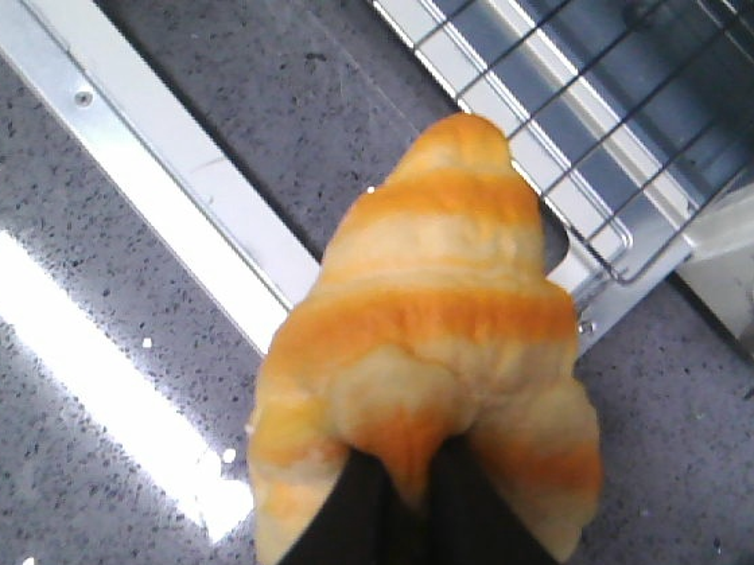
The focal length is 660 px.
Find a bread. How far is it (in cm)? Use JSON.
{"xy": [430, 335], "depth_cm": 11.0}
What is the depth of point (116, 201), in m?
0.283
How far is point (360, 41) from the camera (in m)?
0.309
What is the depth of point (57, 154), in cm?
28.2
